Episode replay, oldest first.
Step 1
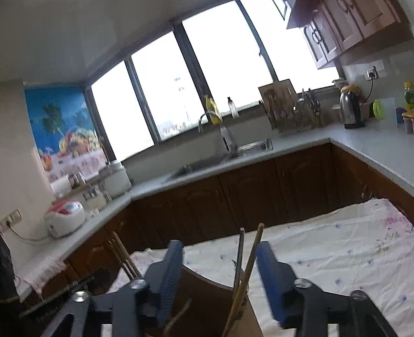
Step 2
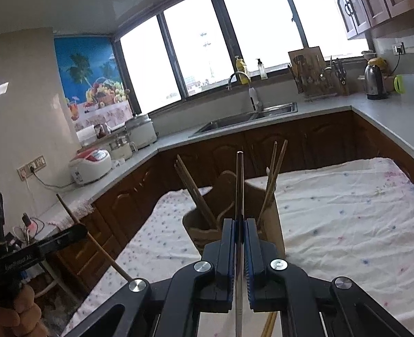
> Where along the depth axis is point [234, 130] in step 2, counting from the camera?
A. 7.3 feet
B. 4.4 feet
B
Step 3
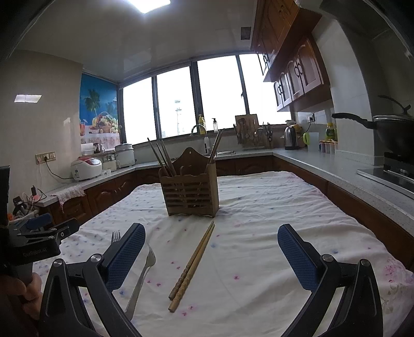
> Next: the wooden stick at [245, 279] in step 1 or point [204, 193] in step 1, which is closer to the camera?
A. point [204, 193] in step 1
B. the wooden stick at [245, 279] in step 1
B
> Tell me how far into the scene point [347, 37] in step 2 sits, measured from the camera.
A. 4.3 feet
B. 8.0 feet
A
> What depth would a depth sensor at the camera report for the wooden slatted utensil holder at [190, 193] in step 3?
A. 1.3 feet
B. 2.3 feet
A
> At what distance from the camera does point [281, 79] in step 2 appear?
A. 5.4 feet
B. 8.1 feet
A
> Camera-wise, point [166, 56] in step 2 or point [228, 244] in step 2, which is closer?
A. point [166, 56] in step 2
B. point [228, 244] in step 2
B
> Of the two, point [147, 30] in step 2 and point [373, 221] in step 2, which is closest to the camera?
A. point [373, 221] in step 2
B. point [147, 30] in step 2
A
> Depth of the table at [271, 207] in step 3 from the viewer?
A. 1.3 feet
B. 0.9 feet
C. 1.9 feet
A
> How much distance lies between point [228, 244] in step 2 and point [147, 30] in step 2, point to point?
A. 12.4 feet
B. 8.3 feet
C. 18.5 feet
B
